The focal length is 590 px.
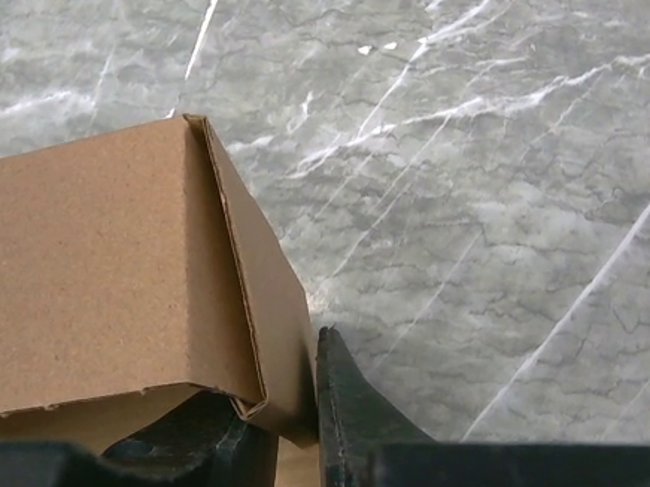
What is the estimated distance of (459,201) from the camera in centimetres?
22.3

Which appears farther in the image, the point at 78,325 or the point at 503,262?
the point at 503,262

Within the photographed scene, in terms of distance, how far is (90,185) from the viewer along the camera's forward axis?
3.75 inches

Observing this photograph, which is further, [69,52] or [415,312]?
[69,52]

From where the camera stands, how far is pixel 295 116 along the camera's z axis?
0.780 feet

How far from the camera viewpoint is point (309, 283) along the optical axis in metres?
0.22

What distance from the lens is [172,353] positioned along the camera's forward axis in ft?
0.26

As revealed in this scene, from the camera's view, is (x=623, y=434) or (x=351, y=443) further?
(x=623, y=434)

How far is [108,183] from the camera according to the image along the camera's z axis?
9.5 cm

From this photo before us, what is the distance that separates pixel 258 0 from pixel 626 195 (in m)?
0.17

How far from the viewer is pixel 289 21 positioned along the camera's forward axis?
0.25 meters

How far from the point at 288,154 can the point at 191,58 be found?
6.1 centimetres

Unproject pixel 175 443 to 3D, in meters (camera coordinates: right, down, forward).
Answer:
(-0.020, 0.027, 0.076)

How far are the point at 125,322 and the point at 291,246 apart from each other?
0.14m

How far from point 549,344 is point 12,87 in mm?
243

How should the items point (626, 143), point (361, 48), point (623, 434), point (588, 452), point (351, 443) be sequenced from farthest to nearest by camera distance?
point (361, 48) → point (626, 143) → point (623, 434) → point (351, 443) → point (588, 452)

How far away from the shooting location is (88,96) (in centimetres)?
24.9

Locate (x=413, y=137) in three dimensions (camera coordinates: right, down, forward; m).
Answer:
(0.034, -0.041, 0.231)

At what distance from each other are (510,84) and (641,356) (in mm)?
113

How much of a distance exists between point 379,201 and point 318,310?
4.8cm

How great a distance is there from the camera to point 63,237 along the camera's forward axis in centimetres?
9.1

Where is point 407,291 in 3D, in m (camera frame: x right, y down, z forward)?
(0.030, 0.018, 0.216)

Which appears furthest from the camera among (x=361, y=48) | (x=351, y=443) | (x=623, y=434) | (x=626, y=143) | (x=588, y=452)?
(x=361, y=48)
